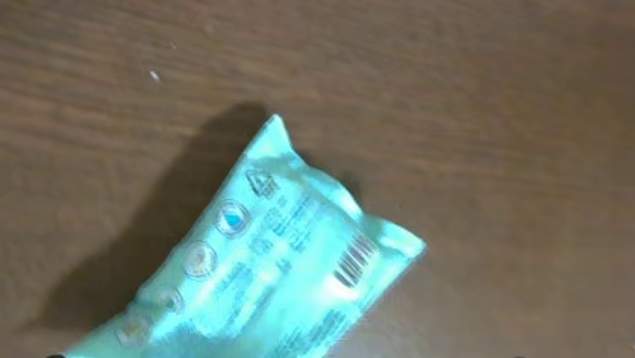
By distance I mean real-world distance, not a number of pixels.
The distance of the spot at pixel (556, 170) from the spot at pixel (70, 120) is about 25.1 centimetres.
Seen from the camera, of the spot at pixel (35, 357) and the spot at pixel (349, 193) the further one is the spot at pixel (349, 193).
Of the two, the spot at pixel (393, 196) and the spot at pixel (26, 103), the one nearest the camera is the spot at pixel (26, 103).
The distance from the camera to the spot at pixel (70, 120) is 17.7 centimetres.
